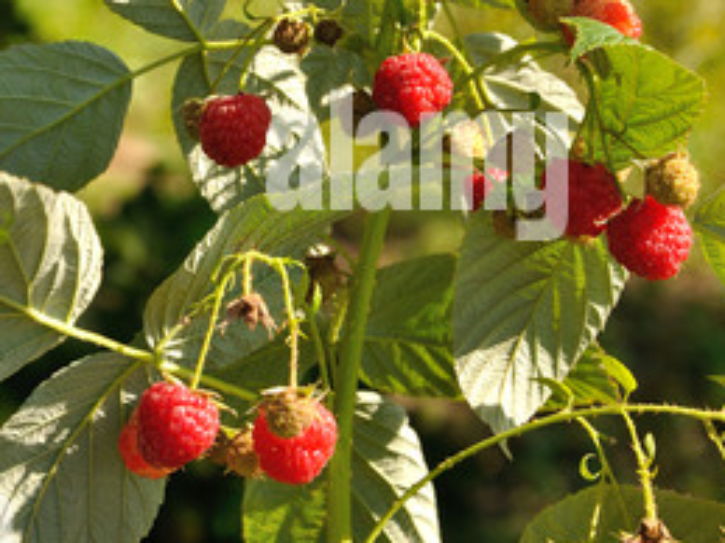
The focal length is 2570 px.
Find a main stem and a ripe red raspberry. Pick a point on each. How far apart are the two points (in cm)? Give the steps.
Main stem: at (340, 508), depth ≈ 62.6 cm
Ripe red raspberry: at (292, 438), depth ≈ 58.2 cm
Difference across the image ≈ 2.3 cm
Depth difference = 62.6 - 58.2 = 4.4 cm
Straight-line distance = √(difference across the image² + depth difference²) = √(2.3² + 4.4²) = 5.0 cm
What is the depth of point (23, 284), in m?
0.610
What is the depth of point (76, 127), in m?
0.647
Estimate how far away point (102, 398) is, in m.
0.619
